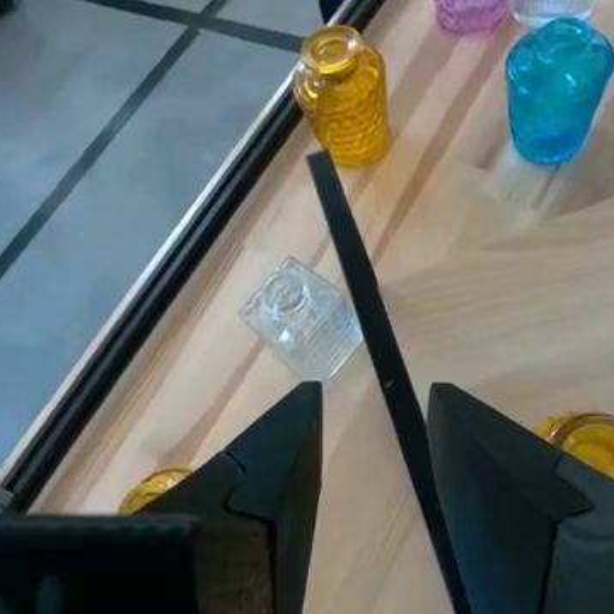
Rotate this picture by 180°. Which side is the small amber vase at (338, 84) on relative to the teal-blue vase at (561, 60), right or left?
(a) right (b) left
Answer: (a) right
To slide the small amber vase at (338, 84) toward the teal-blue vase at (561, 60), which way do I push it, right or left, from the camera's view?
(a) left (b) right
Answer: (b) right
